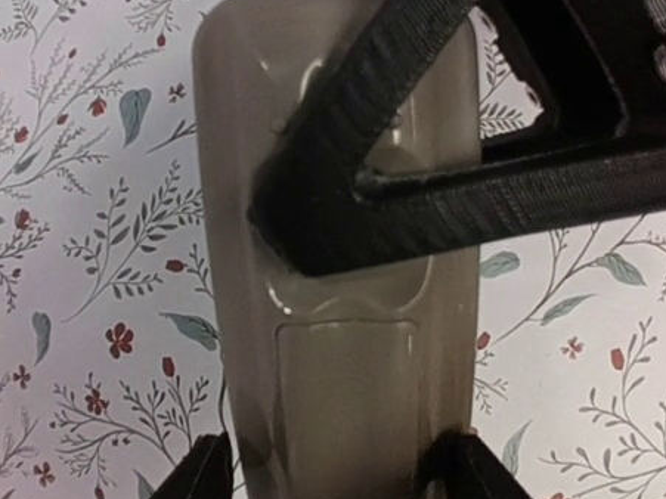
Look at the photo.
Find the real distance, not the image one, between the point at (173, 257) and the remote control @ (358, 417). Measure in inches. around 6.9 inches
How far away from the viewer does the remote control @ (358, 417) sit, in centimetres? around 8.6 centimetres
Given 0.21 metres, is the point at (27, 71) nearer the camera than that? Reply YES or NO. NO
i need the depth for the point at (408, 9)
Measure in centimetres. around 6.0 centimetres
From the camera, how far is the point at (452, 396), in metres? around 0.091 metres
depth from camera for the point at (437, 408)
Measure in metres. around 0.090 metres
